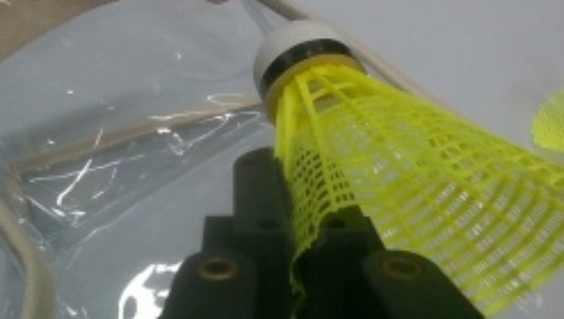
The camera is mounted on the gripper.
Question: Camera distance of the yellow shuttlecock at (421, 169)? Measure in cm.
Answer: 10.5 cm

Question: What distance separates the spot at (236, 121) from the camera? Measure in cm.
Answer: 34.6 cm

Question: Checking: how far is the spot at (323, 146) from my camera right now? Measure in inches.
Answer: 4.1 in

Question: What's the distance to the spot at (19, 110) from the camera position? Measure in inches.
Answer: 12.3 in

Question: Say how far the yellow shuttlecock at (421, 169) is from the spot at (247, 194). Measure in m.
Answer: 0.037 m

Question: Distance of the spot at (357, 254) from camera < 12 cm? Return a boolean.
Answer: true

